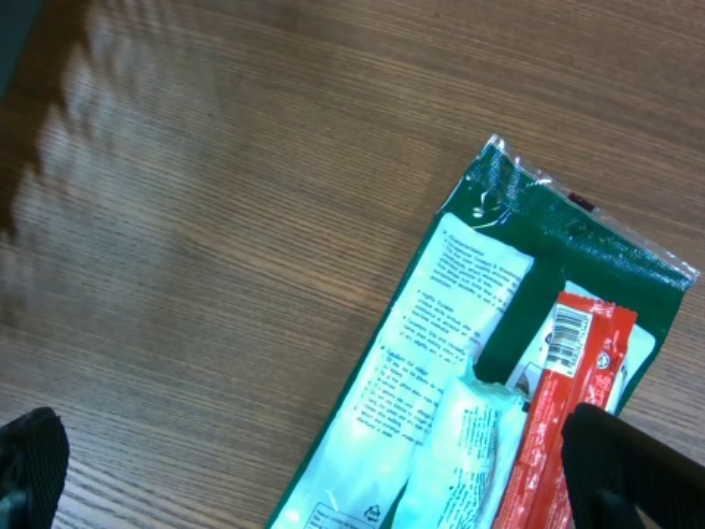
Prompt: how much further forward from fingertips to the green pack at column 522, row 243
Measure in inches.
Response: ~6.3 inches

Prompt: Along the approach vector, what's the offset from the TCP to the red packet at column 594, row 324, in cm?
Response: ~11.4 centimeters

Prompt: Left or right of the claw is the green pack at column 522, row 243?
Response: Right

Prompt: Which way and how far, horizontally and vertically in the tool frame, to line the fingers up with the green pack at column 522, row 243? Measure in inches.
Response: Right by 4.3 inches and down by 1.1 inches

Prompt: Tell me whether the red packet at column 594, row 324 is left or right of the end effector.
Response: Right

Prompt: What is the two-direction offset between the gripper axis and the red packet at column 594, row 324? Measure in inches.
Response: Right by 5.1 inches and down by 1.9 inches

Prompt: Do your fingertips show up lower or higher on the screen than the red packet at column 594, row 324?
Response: Lower

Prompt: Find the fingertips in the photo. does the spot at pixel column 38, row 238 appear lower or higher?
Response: Higher

